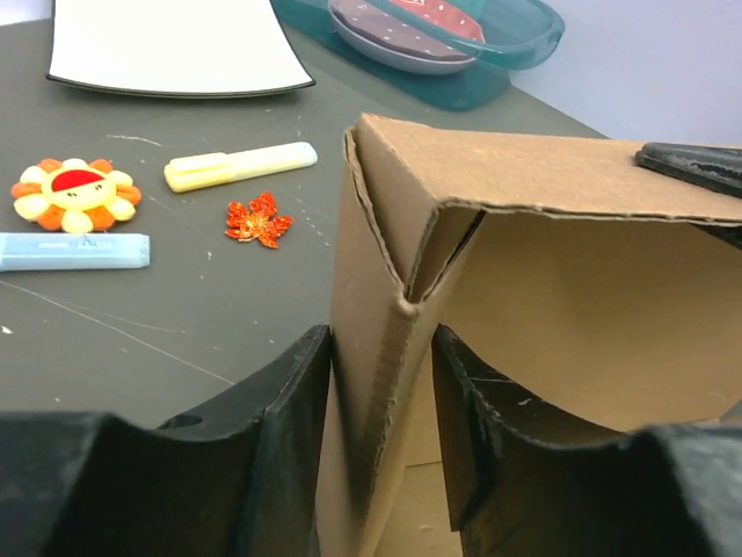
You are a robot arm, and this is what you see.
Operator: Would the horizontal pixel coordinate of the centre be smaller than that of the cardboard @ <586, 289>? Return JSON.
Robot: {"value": "yes"}
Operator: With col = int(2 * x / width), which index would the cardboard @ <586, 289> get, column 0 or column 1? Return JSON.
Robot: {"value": "column 1"}
